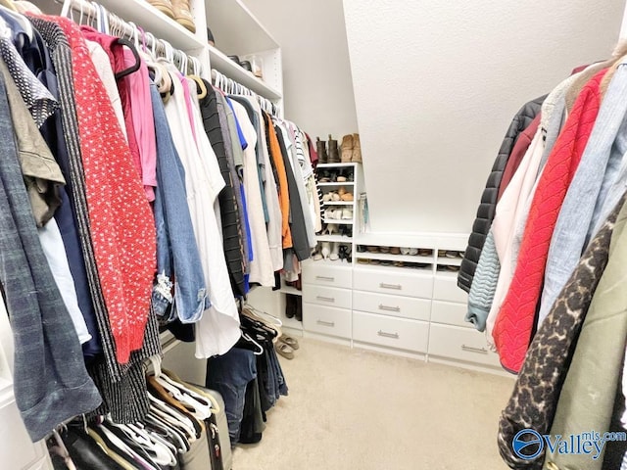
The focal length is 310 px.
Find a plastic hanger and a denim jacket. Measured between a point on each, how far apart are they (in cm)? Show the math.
Plastic hanger: at (135, 56), depth ≈ 76.9 cm
Denim jacket: at (175, 233), depth ≈ 82.3 cm
Gap in the image plane ≈ 44.5 cm
Depth gap = 82.3 − 76.9 = 5.4 cm
Straight-line distance = √(gap in the image plane² + depth gap²) = √(44.5² + 5.4²) = 44.8 cm
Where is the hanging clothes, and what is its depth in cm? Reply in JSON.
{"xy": [543, 228], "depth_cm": 73.2}
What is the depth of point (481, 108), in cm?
152.0
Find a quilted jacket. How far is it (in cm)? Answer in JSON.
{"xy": [493, 193], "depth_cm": 105.0}
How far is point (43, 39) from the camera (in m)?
0.669
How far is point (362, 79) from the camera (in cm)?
155.4
